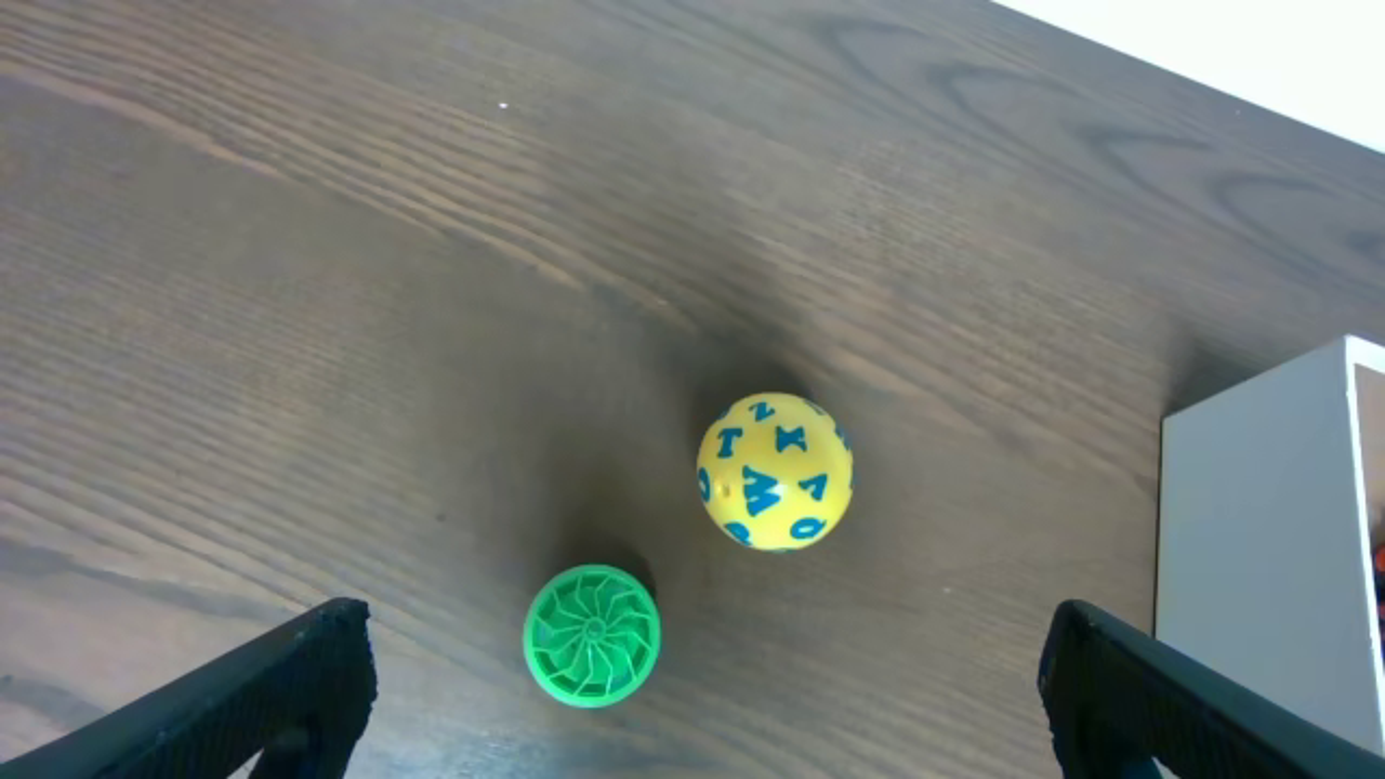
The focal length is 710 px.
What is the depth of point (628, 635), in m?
0.265
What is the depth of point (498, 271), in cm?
34.7
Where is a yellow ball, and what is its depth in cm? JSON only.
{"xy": [775, 468], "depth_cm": 26.4}
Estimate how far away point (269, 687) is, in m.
0.075
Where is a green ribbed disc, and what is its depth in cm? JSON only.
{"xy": [594, 613], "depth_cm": 26.6}
